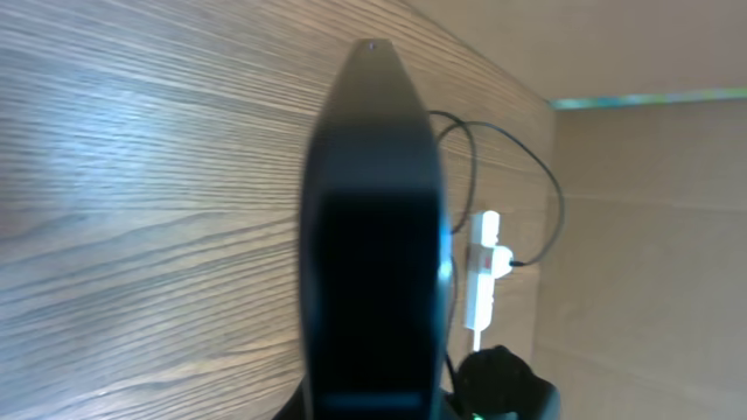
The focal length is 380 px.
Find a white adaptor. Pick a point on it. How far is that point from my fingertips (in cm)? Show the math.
Where the fingertips would meet: at (370, 344), depth ≈ 9.5 cm
White adaptor: at (488, 266), depth ≈ 61.3 cm
Forward = object depth − fingertip depth = 61.3 − 9.5 = 51.8 cm
Right of the fingertips ≈ 18.5 cm
Down from the fingertips ≈ 5.7 cm
Distance = √(forward² + right² + down²) = √(51.8² + 18.5² + 5.7²) = 55.3 cm
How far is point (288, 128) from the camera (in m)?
0.352
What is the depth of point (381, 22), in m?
0.432
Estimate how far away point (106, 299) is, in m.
0.255
